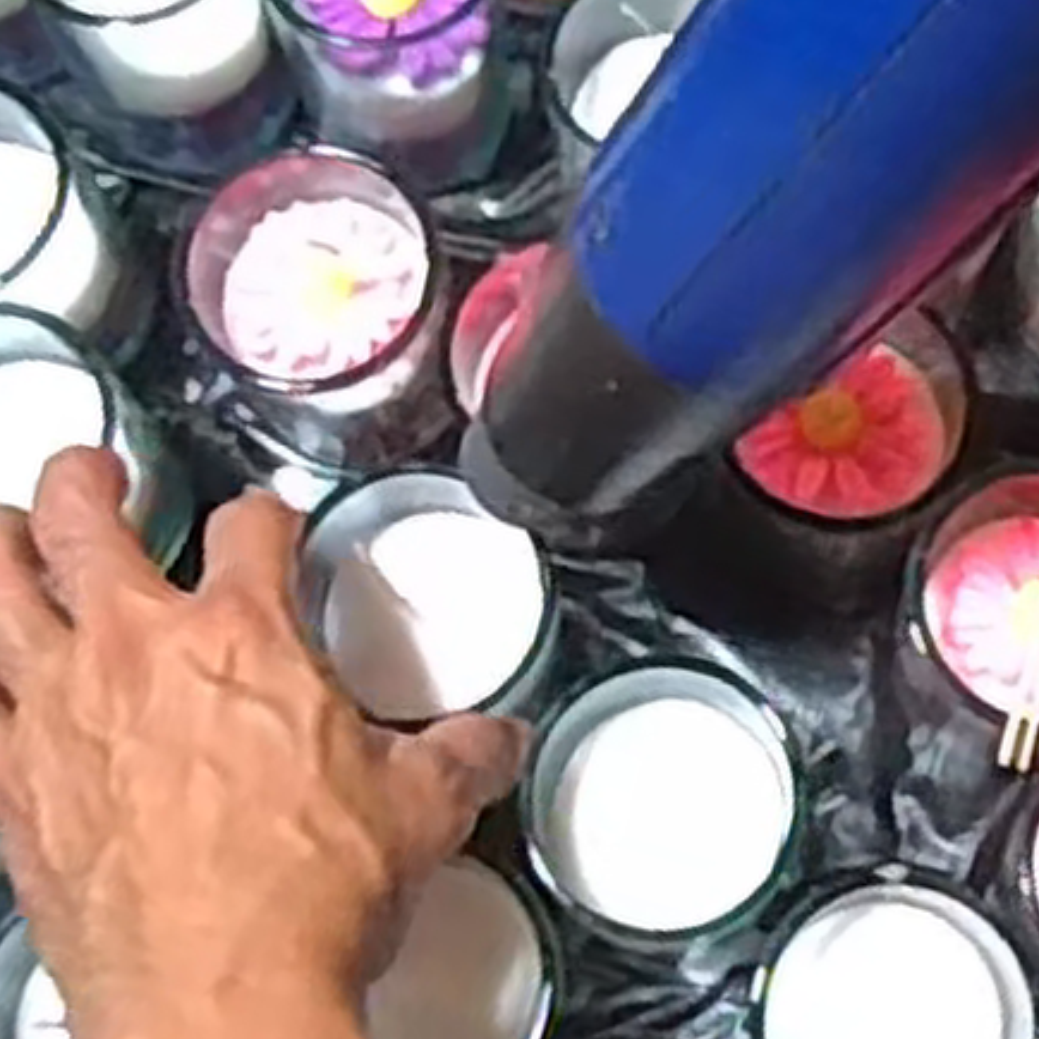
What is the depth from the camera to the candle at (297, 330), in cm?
53.8
